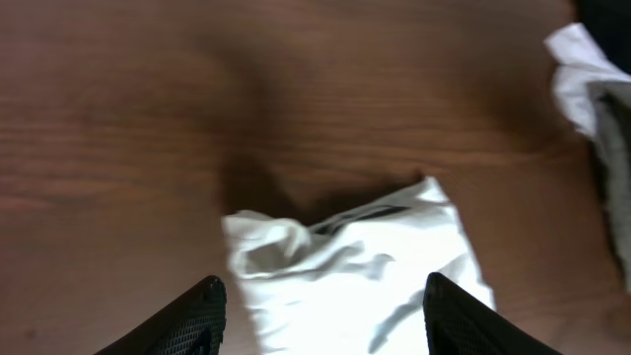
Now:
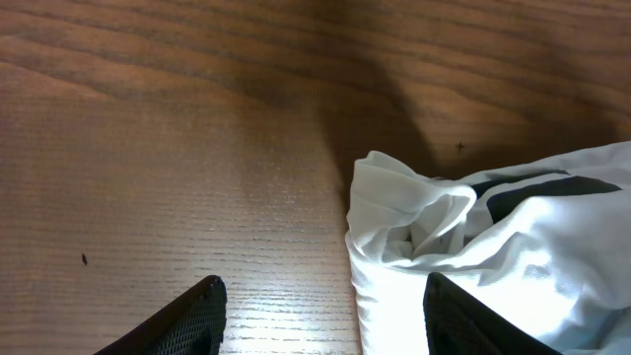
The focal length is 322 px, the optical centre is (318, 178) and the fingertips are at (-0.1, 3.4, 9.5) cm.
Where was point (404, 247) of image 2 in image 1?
[263, 264]
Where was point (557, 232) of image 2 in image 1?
[371, 242]
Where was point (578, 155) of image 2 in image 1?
[399, 194]
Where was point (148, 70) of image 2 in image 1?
[85, 182]
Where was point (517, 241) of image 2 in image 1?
[341, 251]
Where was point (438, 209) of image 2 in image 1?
[284, 237]
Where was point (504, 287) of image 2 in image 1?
[330, 280]
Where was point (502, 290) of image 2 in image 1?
[329, 282]
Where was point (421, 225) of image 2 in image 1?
[277, 252]
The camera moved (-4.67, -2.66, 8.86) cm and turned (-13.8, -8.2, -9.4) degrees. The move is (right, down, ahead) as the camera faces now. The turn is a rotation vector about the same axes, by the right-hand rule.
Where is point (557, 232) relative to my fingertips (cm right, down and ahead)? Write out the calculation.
In image 1: (371, 242)
Lens distortion: small
Corrected for the turn = (371, 242) rotated by (13.8, 8.2, 9.4) degrees = (413, 176)
Disparity in x = 413 - 557 = -144 px
Pixels from centre = 413 - 318 = 95 px
Depth = (focal length * move right - pixels from centre * move ahead) / disparity = (322 * (-4.67) - 95 * 8.86) / (-144) = (-1503.74 - 841.7) / (-144) = -2345.44 / (-144) = 16.3 cm
Right of the camera ~ 12.3 cm
Down from the camera ~ 2.7 cm
From the fingertips = (right, down, depth) - fingertips = (12.3, 2.7, 16.3) - (-0.1, 3.4, 9.5) = (12.4, -0.7, 6.8) cm
Between the fingers? no
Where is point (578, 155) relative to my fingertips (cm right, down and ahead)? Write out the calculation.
In image 1: (399, 194)
Lens distortion: small
Corrected for the turn = (399, 194) rotated by (13.8, 8.2, 9.4) degrees = (454, 133)
Disparity in x = 454 - 578 = -124 px
Pixels from centre = 454 - 318 = 136 px
Depth = (focal length * move right - pixels from centre * move ahead) / disparity = (322 * (-4.67) - 136 * 8.86) / (-124) = (-1503.74 - 1204.96) / (-124) = -2708.7 / (-124) = 21.8 cm
Right of the camera ~ 17.9 cm
Down from the camera ~ -1.6 cm
From the fingertips = (right, down, depth) - fingertips = (17.9, -1.6, 21.8) - (-0.1, 3.4, 9.5) = (18.0, -5.0, 12.3) cm
Between the fingers? no
